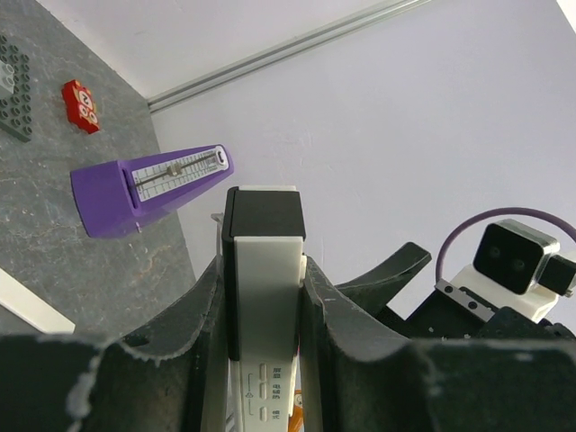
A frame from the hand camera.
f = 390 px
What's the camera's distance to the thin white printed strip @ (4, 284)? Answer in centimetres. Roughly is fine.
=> 34 cm
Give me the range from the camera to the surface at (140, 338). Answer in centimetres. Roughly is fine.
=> 7 cm
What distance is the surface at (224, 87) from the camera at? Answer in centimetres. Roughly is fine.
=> 94 cm
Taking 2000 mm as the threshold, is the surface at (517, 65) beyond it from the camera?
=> nope
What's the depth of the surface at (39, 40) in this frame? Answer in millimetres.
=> 531 mm
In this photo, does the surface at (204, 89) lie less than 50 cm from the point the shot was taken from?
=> nope
